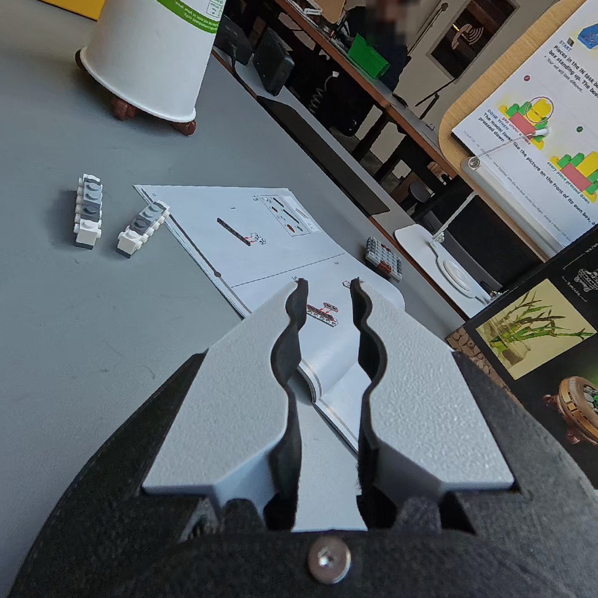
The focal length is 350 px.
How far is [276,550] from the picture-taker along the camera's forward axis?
5.0 cm

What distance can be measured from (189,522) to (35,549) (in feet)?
0.075

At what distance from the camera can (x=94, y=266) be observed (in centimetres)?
20.1

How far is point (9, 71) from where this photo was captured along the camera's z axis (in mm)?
267

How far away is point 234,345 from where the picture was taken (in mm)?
100

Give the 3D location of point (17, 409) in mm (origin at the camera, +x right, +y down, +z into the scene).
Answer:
(-103, 41, 141)

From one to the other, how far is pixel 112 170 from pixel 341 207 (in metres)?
0.278

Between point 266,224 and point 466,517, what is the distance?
0.298 metres

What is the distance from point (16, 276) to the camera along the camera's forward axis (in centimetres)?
17.5

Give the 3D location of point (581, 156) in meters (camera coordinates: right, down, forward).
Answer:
(0.330, -0.164, 0.385)

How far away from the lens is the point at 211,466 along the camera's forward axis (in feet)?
0.222

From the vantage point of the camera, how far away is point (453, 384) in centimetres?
8.0

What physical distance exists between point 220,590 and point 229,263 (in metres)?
0.227

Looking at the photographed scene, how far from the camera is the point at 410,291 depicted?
0.418 m

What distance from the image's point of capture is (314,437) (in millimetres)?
203

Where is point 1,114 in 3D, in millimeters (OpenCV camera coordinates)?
(-175, -109, 237)

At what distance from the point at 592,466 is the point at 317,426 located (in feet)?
0.918

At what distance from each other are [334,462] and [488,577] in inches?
6.46
